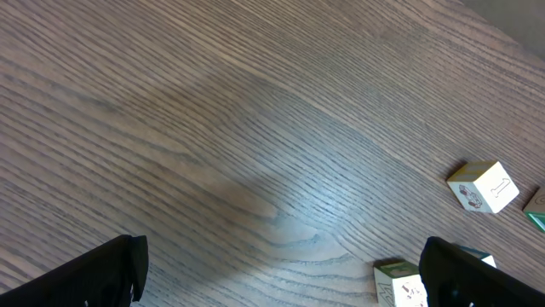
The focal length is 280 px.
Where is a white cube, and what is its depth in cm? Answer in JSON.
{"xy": [481, 183], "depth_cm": 21.2}
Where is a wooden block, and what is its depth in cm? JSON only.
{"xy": [532, 210], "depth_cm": 24.1}
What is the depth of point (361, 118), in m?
0.236
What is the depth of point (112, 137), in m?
0.207
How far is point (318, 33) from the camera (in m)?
0.238
